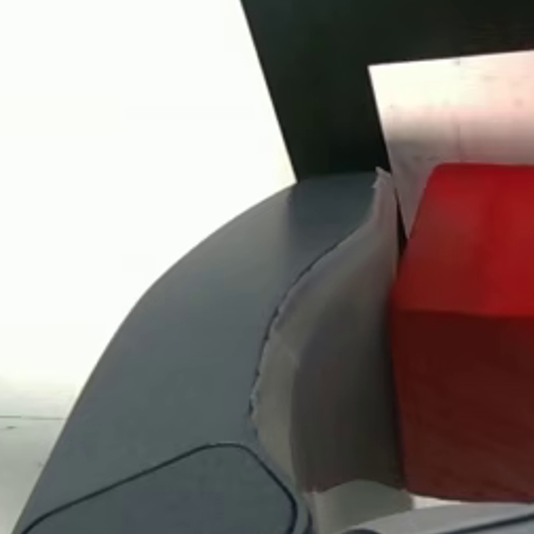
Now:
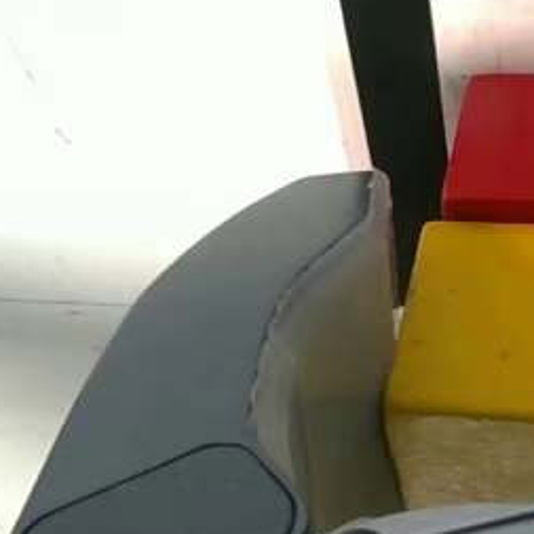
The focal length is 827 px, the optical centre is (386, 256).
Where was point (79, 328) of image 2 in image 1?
[18, 443]
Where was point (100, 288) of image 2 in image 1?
[35, 400]
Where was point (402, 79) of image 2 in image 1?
[346, 164]
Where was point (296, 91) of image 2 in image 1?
[226, 182]
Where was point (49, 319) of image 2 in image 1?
out of view
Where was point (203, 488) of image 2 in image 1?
on the gripper
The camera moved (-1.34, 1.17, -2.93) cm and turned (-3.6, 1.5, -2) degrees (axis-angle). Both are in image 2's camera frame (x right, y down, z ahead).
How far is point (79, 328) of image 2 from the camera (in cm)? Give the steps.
Same point in image 1: (18, 443)
Lens distortion: small
Without the rotation = (18, 443) rotated by (3.6, -1.5, 2) degrees = (-9, 378)
Parallax in x = -9 - 79 = -88 px
Pixels from centre = -9 - 386 = -395 px
Depth = (focal length * move right - pixels from centre * move ahead) / parallax = (827 * (-1.34) - (-395) * (-2.93)) / (-88) = (-1108.18 - 1157.35) / (-88) = -2265.53 / (-88) = 25.7 cm
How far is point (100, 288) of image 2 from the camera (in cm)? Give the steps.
Same point in image 1: (35, 400)
Lens distortion: small
Without the rotation = (35, 400) rotated by (3.6, -1.5, 2) degrees = (8, 336)
Parallax in x = 8 - 100 = -92 px
Pixels from centre = 8 - 386 = -378 px
Depth = (focal length * move right - pixels from centre * move ahead) / parallax = (827 * (-1.34) - (-378) * (-2.93)) / (-92) = (-1108.18 - 1107.54) / (-92) = -2215.72 / (-92) = 24.1 cm
